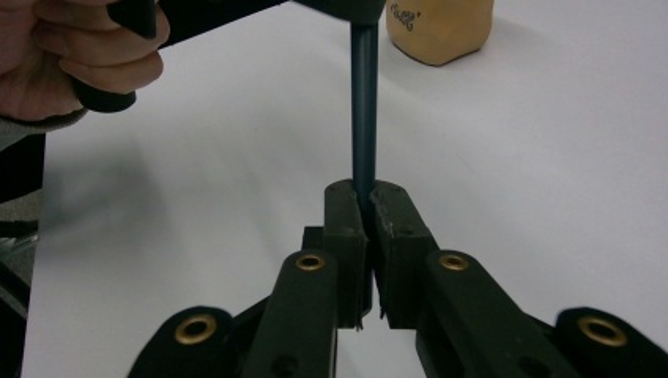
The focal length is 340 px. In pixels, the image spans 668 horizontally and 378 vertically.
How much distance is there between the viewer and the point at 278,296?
0.06 metres

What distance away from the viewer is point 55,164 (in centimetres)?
25.8

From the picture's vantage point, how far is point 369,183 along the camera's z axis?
9.8 centimetres

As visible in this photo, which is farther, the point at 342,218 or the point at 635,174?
the point at 635,174

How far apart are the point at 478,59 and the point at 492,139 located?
9.2cm

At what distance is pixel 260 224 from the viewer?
188 mm

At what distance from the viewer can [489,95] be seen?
0.23 metres

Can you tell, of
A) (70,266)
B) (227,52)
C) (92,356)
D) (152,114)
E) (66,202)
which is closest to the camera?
(92,356)

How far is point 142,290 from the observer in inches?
6.78

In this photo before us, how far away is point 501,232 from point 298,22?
0.972 ft

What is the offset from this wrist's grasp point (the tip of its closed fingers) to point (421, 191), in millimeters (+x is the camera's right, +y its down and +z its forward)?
(39, -5, 73)

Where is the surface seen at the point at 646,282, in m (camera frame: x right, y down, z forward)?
(0.126, 0.038, 0.137)

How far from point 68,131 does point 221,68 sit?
0.14 metres

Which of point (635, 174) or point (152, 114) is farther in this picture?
point (152, 114)

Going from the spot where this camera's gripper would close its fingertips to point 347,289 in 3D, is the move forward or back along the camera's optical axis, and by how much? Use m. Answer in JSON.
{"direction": "back", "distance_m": 0.034}

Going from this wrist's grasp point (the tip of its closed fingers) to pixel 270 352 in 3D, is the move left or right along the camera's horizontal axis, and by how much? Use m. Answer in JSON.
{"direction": "left", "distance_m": 0.018}

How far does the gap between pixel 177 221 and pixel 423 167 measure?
146 mm

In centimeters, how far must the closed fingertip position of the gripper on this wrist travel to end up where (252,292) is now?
8.0

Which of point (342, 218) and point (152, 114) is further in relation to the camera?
point (152, 114)

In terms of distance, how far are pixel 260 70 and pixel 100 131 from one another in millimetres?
141

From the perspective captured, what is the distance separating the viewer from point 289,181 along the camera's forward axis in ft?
0.68

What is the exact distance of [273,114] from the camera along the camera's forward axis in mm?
254

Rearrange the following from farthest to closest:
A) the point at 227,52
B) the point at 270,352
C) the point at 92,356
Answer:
the point at 227,52 → the point at 92,356 → the point at 270,352

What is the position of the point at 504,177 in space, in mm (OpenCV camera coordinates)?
(92, -6, 183)

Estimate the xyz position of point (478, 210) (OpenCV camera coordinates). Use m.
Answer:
(0.073, 0.011, 0.172)

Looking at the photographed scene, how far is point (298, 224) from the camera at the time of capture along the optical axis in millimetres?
184

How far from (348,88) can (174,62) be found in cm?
19.3
